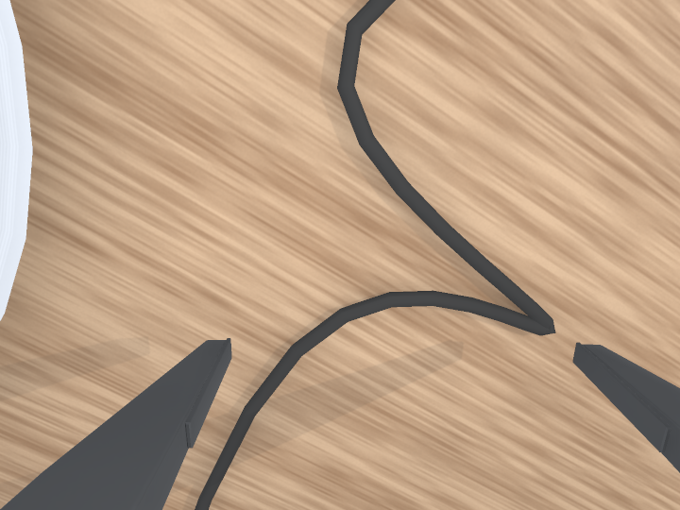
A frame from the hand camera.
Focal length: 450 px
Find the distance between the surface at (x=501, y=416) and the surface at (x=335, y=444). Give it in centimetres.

5.9

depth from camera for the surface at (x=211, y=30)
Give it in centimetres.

11.8

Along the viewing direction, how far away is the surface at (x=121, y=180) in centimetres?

13.0

